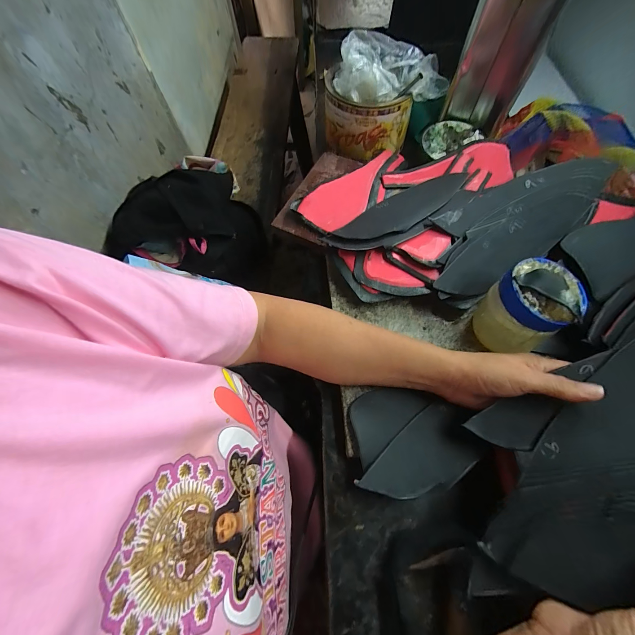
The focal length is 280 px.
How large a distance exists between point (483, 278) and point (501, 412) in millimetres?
169

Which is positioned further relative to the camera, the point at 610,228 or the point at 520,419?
the point at 610,228

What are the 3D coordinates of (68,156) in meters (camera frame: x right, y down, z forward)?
(-0.479, -0.308, 0.538)

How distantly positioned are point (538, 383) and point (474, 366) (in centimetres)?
5.1

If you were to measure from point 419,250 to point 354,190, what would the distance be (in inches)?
5.52

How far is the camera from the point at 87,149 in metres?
0.577

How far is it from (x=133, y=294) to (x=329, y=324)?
184 millimetres

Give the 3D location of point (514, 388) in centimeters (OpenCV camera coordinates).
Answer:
(18.1, 6.6, 25.8)

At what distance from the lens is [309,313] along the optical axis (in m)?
0.316

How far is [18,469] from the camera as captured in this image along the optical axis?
131mm

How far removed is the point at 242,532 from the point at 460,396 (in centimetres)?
23.9

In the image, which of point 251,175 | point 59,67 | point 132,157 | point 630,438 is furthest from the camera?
point 251,175

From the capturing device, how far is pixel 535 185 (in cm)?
36.6

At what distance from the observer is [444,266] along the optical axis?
0.347m

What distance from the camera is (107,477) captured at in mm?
161

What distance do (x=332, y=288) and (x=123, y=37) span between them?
2.813ft

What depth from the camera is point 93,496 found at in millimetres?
151

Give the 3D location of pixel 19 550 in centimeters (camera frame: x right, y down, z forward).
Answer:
(-12.8, 10.0, 12.0)

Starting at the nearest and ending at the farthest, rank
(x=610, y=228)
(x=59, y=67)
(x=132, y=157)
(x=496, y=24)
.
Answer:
(x=610, y=228)
(x=496, y=24)
(x=59, y=67)
(x=132, y=157)

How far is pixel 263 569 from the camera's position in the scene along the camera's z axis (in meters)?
0.263

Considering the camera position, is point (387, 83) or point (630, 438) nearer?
point (630, 438)

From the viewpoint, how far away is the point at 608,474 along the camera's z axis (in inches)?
8.59

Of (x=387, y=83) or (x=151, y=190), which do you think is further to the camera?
(x=151, y=190)
